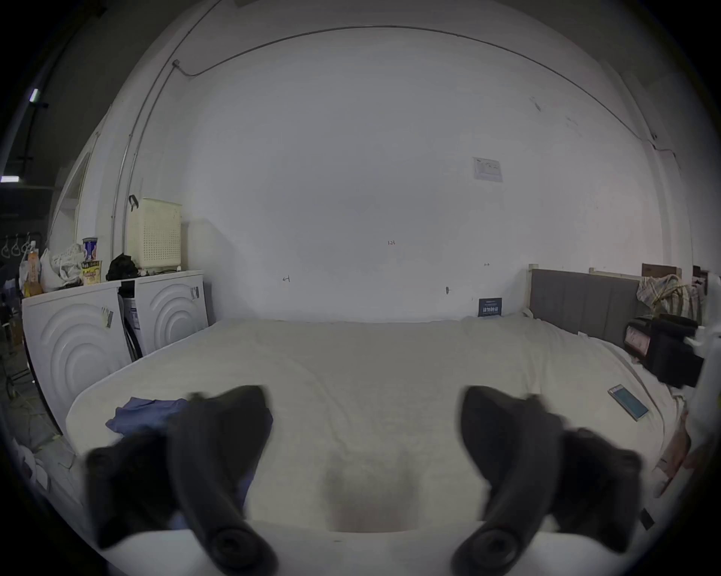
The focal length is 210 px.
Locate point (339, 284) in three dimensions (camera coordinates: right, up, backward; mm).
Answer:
(-128, 25, -1264)

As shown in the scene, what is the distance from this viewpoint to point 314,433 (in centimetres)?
37.7

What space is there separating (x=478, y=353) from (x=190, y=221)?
80.09 inches

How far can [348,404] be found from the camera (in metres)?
0.48

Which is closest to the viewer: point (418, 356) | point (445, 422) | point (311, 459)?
point (311, 459)

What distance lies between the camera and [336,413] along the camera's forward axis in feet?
1.46

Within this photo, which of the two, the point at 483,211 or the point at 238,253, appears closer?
the point at 483,211

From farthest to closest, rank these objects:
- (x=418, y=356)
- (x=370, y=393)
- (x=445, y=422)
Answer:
(x=418, y=356) > (x=370, y=393) > (x=445, y=422)

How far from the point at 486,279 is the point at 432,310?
407mm

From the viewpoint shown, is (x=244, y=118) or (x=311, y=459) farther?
(x=244, y=118)

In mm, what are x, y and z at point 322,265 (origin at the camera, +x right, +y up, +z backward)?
(-232, 140, -1260)

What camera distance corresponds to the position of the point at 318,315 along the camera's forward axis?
1.29 metres

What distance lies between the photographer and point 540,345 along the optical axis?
64.2 cm

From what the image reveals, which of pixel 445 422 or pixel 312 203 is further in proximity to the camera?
pixel 312 203

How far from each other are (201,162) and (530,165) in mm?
2543

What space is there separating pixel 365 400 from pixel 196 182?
1.90 m

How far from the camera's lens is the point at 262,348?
2.628ft

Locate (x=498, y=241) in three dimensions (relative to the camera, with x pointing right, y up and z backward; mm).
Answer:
(878, 303, -1167)

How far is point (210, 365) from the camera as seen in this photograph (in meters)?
0.61

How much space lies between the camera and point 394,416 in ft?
1.41

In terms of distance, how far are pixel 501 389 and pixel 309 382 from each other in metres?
0.55

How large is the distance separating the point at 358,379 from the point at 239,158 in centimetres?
160.9

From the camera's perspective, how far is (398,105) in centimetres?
108.8
